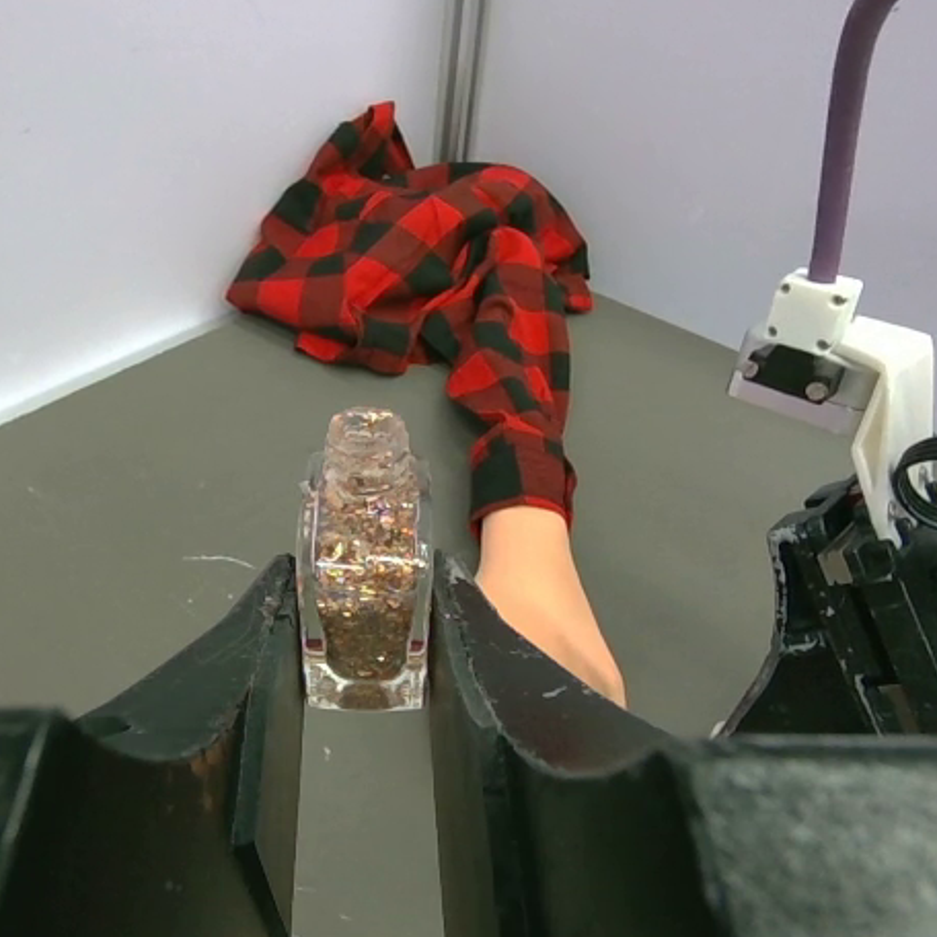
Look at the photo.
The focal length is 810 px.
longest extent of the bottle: 4.7 cm
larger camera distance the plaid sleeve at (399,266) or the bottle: the plaid sleeve
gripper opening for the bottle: 1.9 cm
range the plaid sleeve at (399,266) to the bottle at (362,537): 50.7 cm
